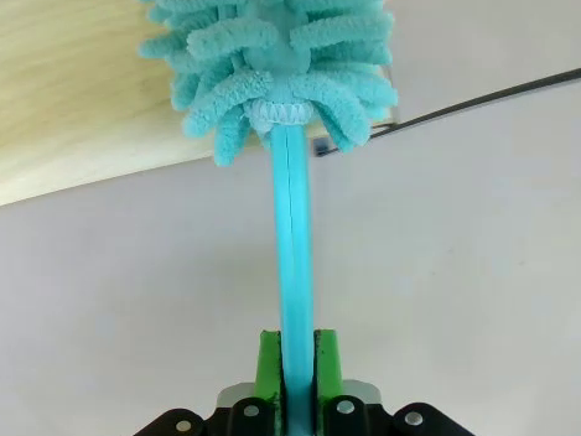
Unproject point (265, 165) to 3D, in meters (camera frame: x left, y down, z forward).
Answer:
(0.019, -0.041, 0.347)

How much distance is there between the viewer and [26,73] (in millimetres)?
185

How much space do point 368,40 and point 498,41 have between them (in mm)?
295

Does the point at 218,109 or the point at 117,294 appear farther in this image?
the point at 117,294

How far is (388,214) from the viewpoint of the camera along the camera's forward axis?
35.6cm

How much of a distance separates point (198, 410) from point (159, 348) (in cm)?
6.6

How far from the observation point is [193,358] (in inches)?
14.06

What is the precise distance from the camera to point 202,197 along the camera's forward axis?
34.8cm

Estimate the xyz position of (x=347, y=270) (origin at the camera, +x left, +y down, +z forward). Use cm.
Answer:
(-4.6, 4.2, 35.7)

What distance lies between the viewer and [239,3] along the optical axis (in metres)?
0.12

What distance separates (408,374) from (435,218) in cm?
13.6

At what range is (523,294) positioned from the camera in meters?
0.37

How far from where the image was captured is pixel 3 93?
0.18 metres

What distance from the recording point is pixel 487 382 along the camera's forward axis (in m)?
0.37

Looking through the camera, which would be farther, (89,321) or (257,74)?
(89,321)

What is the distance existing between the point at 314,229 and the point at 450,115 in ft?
0.48

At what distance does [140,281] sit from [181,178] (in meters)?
0.09

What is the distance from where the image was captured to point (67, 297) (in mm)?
348

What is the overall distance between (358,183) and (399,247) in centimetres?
6.1

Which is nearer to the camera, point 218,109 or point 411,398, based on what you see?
point 218,109

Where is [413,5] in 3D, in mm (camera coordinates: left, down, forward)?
(-105, -178, 343)
